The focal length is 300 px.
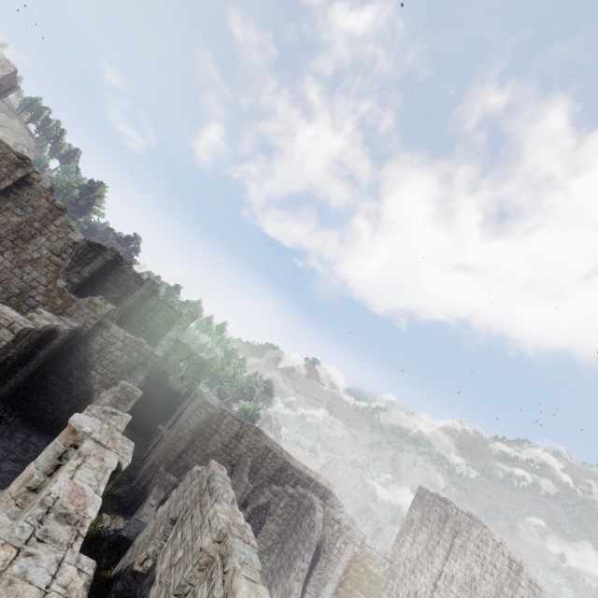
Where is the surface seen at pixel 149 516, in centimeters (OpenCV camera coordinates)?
(-843, 1228, 1691)

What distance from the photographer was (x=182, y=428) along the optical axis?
77.3 feet

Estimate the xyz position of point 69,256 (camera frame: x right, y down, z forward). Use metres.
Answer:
(-15.42, -2.86, 20.09)

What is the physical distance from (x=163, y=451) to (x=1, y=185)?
64.3ft

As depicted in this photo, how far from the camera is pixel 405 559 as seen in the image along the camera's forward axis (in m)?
24.2

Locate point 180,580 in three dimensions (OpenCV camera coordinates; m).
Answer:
(-2.89, 6.88, 7.30)

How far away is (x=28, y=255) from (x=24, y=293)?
2.45 metres

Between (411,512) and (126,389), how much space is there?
25.6 meters

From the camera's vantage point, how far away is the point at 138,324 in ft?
96.3

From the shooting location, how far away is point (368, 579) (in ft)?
76.3

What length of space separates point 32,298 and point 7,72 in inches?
1564

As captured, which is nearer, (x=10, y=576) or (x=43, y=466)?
(x=10, y=576)

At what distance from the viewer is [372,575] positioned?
23438 mm

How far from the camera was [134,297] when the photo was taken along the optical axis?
94.8 feet

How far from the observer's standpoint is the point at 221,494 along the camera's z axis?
32.8 ft

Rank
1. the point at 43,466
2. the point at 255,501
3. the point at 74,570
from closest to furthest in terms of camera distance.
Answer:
the point at 74,570
the point at 43,466
the point at 255,501

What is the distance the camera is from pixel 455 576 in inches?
802

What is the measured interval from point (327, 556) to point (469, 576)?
9665 mm

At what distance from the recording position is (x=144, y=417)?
114ft

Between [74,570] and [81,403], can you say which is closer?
[74,570]

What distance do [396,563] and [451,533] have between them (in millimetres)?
5349

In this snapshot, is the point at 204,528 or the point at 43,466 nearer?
the point at 43,466

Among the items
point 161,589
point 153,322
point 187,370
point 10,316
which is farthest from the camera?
point 187,370
